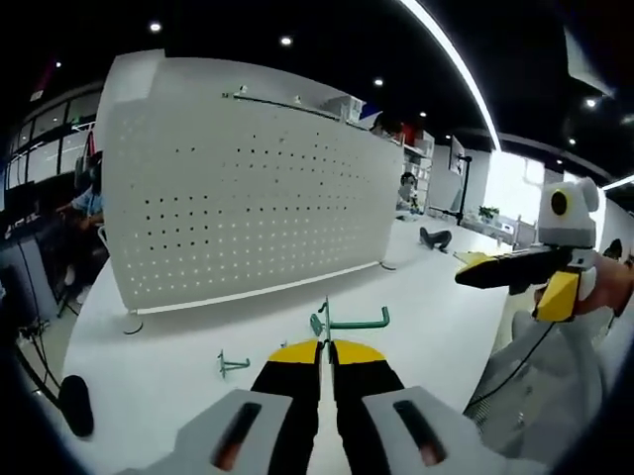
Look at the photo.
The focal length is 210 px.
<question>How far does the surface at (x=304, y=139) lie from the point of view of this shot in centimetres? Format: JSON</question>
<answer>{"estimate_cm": 36.7}</answer>
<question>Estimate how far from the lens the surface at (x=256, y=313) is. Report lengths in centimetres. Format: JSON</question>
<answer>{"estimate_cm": 36.2}</answer>
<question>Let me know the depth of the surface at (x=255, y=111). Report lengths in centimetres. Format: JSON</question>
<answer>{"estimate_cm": 29.3}</answer>
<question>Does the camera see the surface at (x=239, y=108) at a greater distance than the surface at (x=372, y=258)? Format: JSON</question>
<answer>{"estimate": false}</answer>
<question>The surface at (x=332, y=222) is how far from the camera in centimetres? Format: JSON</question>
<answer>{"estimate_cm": 48.1}</answer>
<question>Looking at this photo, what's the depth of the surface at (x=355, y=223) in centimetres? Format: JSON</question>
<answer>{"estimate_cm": 52.9}</answer>
